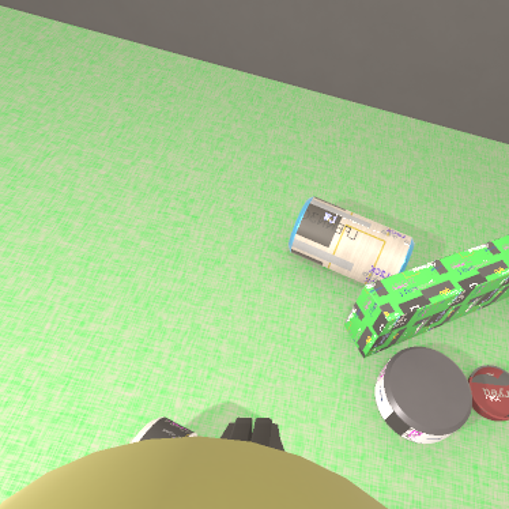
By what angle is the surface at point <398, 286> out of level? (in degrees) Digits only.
0
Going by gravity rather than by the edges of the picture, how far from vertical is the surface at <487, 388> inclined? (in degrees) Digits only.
90
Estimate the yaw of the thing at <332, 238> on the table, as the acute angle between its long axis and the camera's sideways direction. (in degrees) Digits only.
25
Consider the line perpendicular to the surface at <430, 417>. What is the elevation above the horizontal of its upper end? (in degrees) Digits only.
90
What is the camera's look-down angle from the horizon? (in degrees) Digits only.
52
